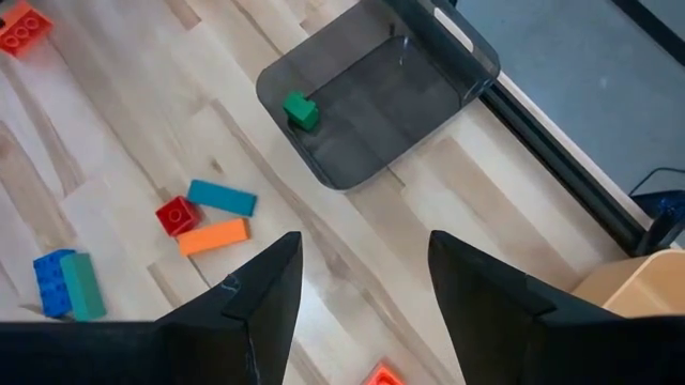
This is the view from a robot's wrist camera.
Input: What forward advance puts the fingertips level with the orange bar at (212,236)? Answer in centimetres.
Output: 23.0 centimetres
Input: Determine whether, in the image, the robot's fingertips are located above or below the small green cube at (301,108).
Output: below
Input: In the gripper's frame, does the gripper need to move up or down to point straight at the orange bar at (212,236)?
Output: down
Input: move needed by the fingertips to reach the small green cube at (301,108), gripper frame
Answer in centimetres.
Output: 5.3 centimetres left, 1.0 centimetres up, 27.1 centimetres forward
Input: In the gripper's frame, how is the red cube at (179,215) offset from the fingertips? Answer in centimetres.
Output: 18.2 centimetres left, 9.6 centimetres down, 23.7 centimetres forward
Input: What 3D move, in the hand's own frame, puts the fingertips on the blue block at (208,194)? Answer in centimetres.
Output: 15.5 centimetres left, 7.9 centimetres down, 25.5 centimetres forward
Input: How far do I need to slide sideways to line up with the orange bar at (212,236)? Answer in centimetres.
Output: 14.7 centimetres left
